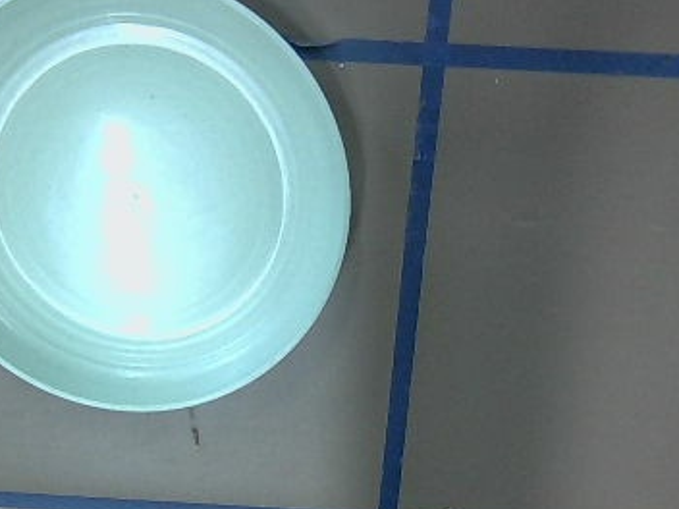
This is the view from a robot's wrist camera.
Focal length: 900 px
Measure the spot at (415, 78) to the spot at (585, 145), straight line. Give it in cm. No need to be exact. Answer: Around 8 cm
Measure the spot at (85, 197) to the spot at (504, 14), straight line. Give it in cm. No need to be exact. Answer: Around 20 cm
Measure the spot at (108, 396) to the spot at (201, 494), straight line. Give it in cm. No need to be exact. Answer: Around 8 cm
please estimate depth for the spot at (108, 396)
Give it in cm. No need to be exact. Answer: Around 42 cm
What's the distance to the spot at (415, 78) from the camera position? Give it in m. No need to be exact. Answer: Around 0.41 m
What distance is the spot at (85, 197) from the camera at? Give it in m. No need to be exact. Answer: Around 0.41 m
